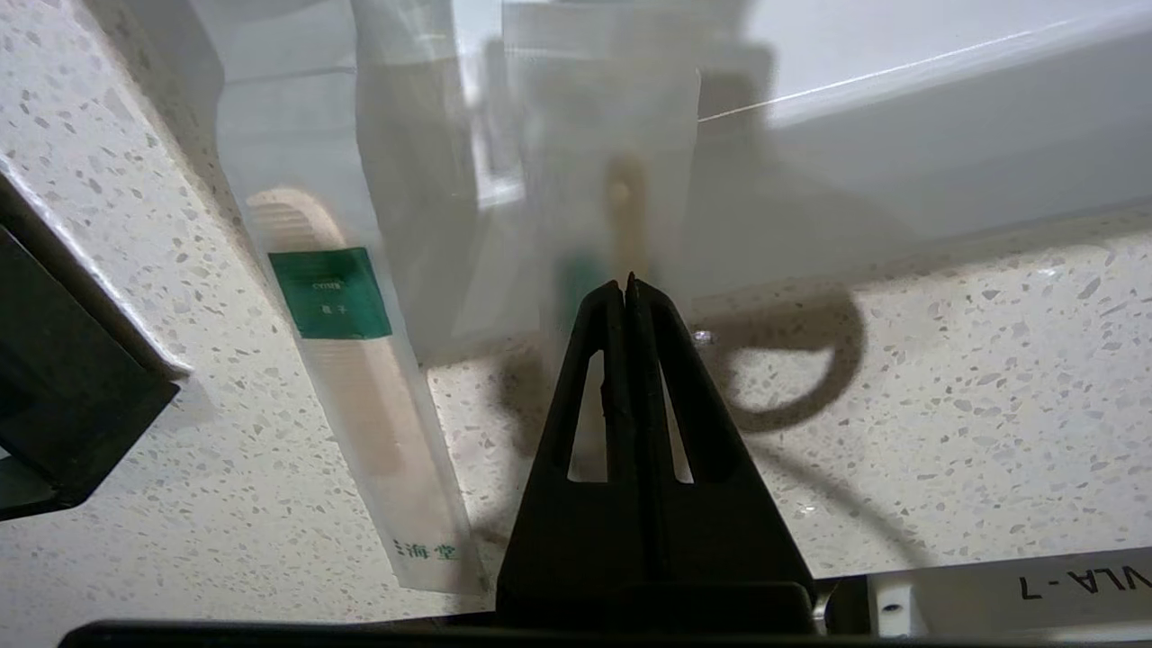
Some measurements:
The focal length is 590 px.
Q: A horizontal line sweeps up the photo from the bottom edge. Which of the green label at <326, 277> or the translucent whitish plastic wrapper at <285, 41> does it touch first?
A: The green label
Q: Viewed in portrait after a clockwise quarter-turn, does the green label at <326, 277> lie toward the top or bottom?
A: Top
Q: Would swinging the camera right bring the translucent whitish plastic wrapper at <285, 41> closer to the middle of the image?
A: No
